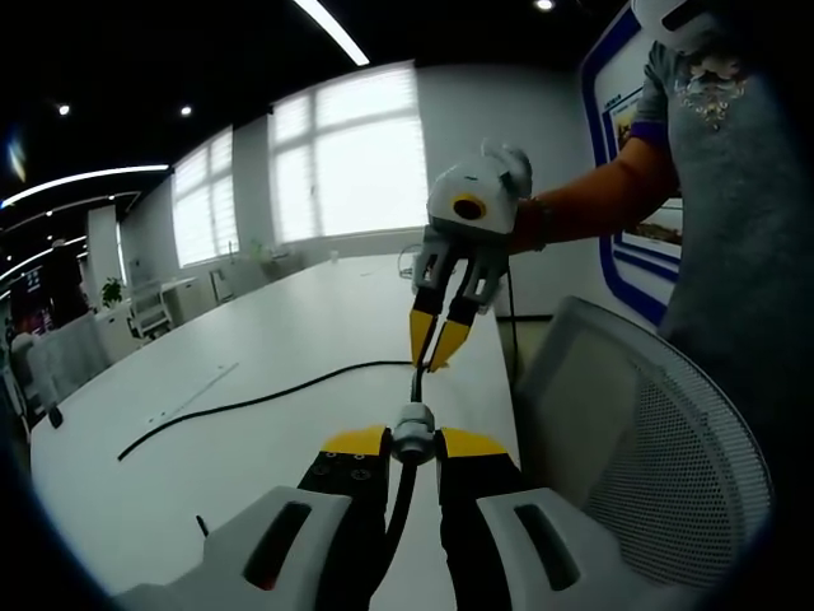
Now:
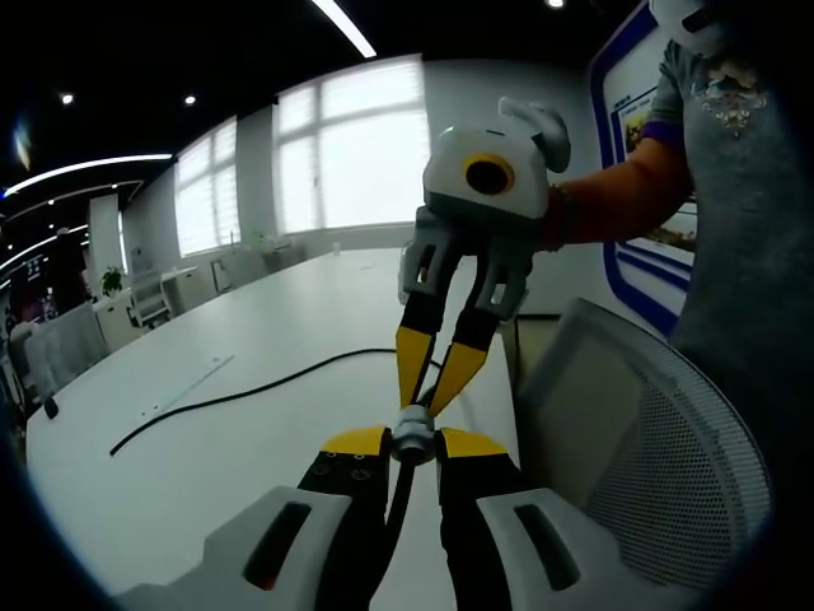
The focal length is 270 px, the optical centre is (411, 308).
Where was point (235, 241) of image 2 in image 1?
[234, 250]
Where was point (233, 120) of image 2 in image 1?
[229, 130]
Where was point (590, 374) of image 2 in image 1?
[584, 370]
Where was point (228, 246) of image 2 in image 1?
[227, 256]
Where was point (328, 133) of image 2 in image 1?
[324, 141]
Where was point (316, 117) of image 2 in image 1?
[311, 126]
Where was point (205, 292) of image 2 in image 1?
[205, 302]
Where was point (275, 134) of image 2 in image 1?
[271, 143]
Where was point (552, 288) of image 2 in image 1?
[548, 288]
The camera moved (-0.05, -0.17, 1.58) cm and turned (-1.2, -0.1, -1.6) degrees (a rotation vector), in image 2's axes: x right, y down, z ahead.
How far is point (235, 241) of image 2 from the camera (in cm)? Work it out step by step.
Same point in image 1: (234, 250)
Lens distortion: too large to triangulate
Estimated depth ~ 312.5 cm
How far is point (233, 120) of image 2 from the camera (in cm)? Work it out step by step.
Same point in image 1: (229, 130)
Lens distortion: too large to triangulate
Estimated depth ~ 252.4 cm
